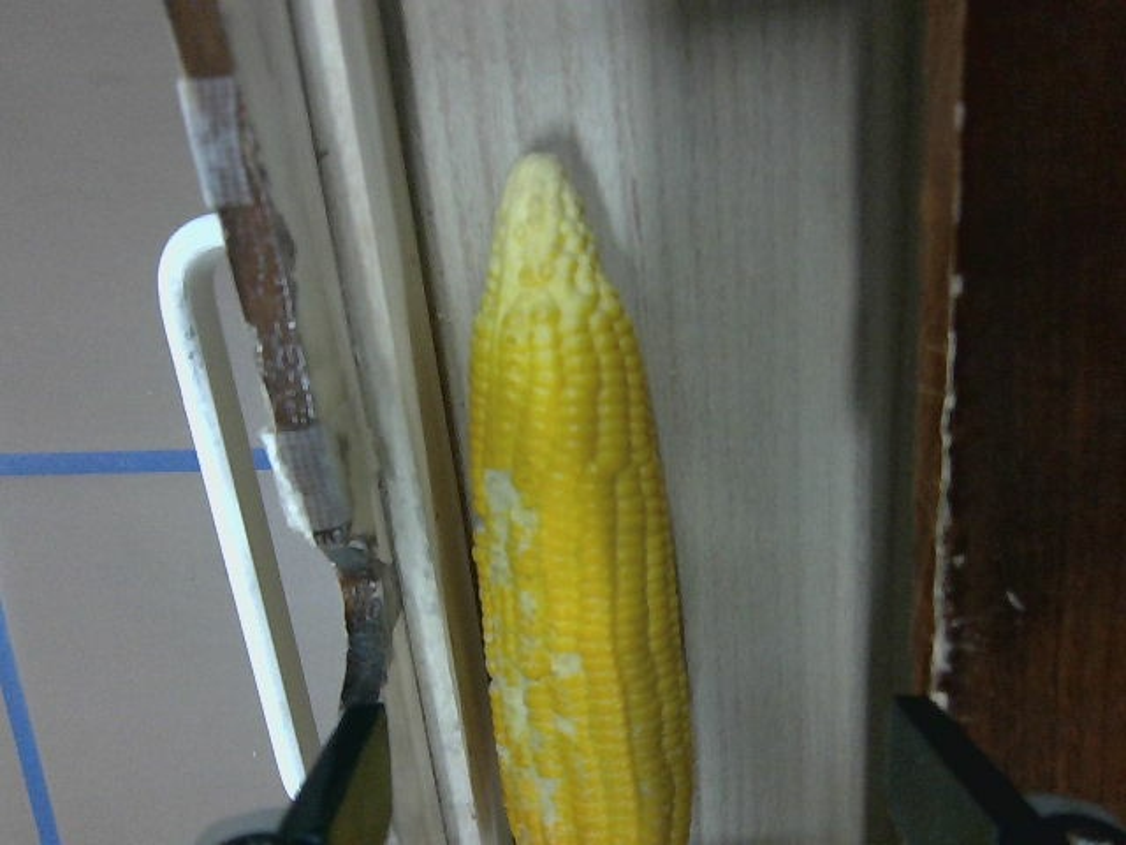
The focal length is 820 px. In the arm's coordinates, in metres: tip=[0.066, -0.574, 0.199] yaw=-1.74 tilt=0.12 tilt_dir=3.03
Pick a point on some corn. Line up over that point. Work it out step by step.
Corn: at (572, 541)
Spot straight below the gripper: (623, 660)
Gap right in the image ≈ -0.011 m
Gap up in the image ≈ 0.030 m
Image right, in the arm's axes = (cos(yaw), sin(yaw)) = (cos(-1.74), sin(-1.74)) = (-0.168, -0.986)
Image up, in the arm's axes = (-sin(yaw), cos(yaw)) = (0.986, -0.168)
Move = gap right × image right + gap up × image up = -0.011 × (-0.168, -0.986) + 0.030 × (0.986, -0.168) = (0.031, 0.006) m
Goal = tip + move = (0.066, -0.574) + (0.031, 0.006) = (0.097, -0.568) m
Length of the move = √(0.031² + 0.006²) = 0.032 m
Lined up before moving (within 0.02 m)? 0.032 ≥ 0.02, so no
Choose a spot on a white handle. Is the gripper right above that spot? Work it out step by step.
White handle: at (194, 254)
Spot straight below the gripper: (623, 660)
Gap right in the image ≈ -0.091 m
Gap up in the image ≈ 0.091 m
Image right, in the arm's axes = (cos(yaw), sin(yaw)) = (cos(-1.74), sin(-1.74)) = (-0.168, -0.986)
Image up, in the arm's axes = (-sin(yaw), cos(yaw)) = (0.986, -0.168)
Move = gap right × image right + gap up × image up = -0.091 × (-0.168, -0.986) + 0.091 × (0.986, -0.168) = (0.105, 0.074) m
Goal = tip + move = (0.066, -0.574) + (0.105, 0.074) = (0.171, -0.500) m
Length of the move = √(0.105² + 0.074²) = 0.128 m
Lined up (within 0.02 m)? 0.128 ≥ 0.02, so no
